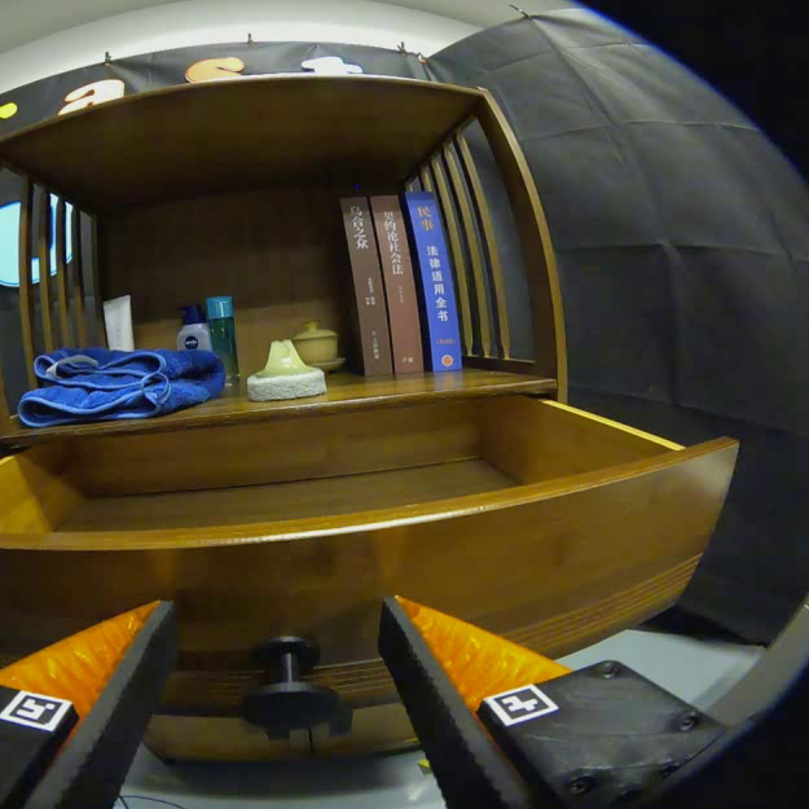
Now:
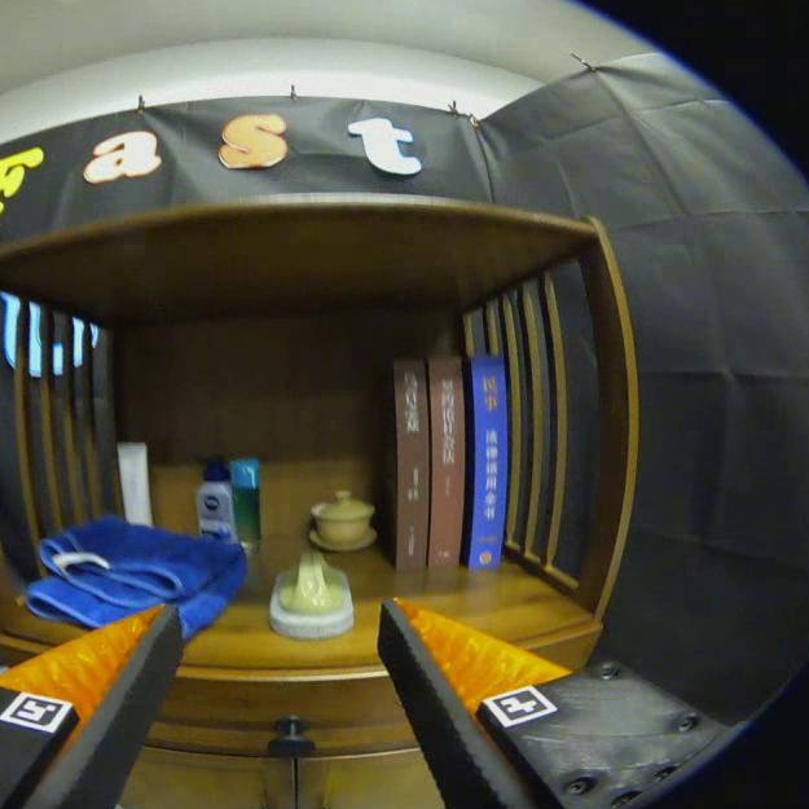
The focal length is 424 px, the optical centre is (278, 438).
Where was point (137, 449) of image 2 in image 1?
[121, 302]
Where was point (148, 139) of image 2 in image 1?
[116, 84]
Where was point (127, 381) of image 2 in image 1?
[111, 258]
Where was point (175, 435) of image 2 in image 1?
[156, 295]
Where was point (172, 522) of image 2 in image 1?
hidden
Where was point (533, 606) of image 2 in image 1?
[496, 380]
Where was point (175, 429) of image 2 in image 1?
[156, 290]
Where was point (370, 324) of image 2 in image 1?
[324, 193]
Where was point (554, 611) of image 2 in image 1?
[517, 380]
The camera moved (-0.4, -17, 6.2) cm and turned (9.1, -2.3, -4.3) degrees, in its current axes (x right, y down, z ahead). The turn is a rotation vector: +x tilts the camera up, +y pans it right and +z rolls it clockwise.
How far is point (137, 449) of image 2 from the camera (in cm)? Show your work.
Same point in image 1: (121, 302)
Lens distortion: too large to triangulate
Depth ≈ 55.2 cm
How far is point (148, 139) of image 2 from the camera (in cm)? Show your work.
Same point in image 1: (116, 84)
Lens distortion: too large to triangulate
Depth ≈ 91.2 cm
